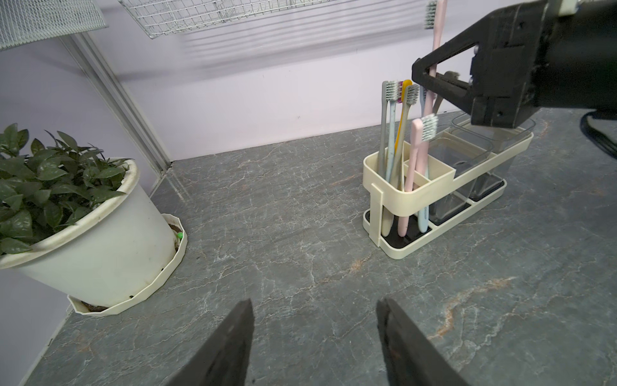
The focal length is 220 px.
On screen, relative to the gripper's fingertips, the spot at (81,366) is lower.
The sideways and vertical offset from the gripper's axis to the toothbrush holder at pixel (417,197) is 116 mm to the right and 25 mm down.
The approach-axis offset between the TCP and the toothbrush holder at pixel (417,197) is 145 mm.
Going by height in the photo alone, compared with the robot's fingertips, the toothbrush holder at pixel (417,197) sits higher.
